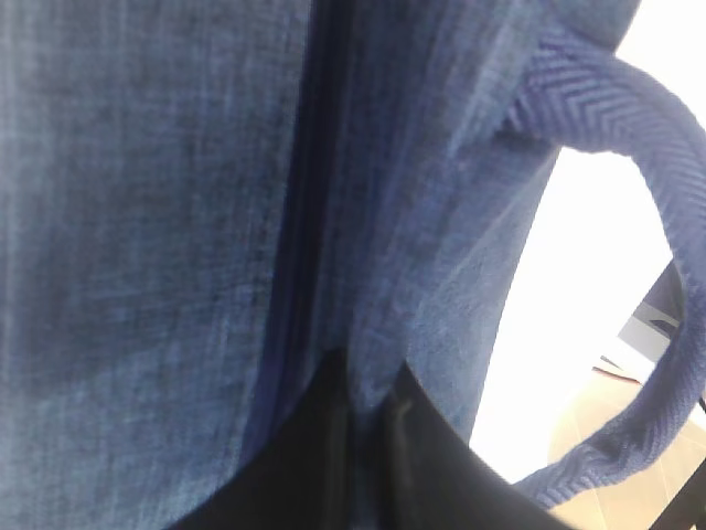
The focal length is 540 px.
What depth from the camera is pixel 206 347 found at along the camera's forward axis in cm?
10.8

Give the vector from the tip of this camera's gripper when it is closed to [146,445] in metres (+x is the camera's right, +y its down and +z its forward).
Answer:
(-0.044, 0.004, -0.010)

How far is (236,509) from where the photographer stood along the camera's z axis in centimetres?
6.4

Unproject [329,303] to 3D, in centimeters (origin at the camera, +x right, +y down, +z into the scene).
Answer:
(-0.5, 1.1, 10.6)

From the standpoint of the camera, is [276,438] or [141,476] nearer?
[276,438]

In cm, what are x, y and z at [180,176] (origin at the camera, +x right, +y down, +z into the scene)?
(-2.8, -1.2, 9.0)

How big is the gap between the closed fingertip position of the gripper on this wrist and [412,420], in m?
0.034

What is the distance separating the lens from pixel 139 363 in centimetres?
10.2

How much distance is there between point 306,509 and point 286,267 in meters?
0.053

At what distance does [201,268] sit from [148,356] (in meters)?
0.020

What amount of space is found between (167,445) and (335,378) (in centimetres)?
4.0

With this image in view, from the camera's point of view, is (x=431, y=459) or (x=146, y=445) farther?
(x=146, y=445)

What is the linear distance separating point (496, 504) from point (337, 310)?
0.048m

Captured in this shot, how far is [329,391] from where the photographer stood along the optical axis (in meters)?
0.096

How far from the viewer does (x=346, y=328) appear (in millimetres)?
104

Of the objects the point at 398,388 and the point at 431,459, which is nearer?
the point at 431,459

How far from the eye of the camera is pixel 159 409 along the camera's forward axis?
0.108m

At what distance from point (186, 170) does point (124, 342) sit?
0.034 m

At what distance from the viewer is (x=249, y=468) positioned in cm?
7.5

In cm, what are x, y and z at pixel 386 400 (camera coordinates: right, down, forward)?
(0.6, 2.7, 9.5)

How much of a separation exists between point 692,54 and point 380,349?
223 millimetres

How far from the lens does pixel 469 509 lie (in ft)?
0.211

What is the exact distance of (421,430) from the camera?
0.279 ft
